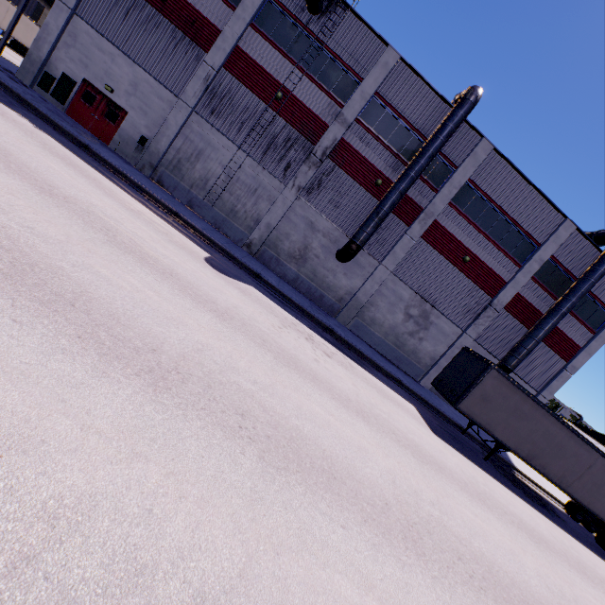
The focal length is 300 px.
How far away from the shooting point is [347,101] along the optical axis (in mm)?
18406

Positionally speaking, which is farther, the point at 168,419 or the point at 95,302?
the point at 95,302

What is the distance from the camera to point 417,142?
19.3 m

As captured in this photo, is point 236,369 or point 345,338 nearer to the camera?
point 236,369

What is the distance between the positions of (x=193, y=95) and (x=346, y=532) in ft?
72.1

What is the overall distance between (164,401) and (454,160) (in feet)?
72.0

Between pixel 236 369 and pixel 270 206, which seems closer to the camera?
pixel 236 369

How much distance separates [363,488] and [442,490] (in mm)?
4013

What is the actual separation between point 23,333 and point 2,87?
17559mm

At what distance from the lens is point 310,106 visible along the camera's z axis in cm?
1855

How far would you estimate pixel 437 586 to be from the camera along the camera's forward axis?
4.57 m

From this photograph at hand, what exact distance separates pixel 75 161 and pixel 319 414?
12.8m

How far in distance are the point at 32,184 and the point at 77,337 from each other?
5624 mm

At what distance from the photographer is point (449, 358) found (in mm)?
22000

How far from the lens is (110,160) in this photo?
1500cm

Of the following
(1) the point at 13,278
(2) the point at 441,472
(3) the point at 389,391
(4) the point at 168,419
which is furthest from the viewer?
(3) the point at 389,391

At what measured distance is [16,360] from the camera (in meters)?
3.14

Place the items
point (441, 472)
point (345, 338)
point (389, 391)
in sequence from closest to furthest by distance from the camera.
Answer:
point (441, 472) < point (389, 391) < point (345, 338)

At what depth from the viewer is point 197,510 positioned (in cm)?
307

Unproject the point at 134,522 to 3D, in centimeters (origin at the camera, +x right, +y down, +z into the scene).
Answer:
(-145, 190, 261)

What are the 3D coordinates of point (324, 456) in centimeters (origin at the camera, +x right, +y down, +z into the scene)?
(41, 283, 557)

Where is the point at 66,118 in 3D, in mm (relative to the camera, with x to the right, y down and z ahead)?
(-13206, -10295, 16938)

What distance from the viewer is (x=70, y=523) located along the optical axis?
2318 mm
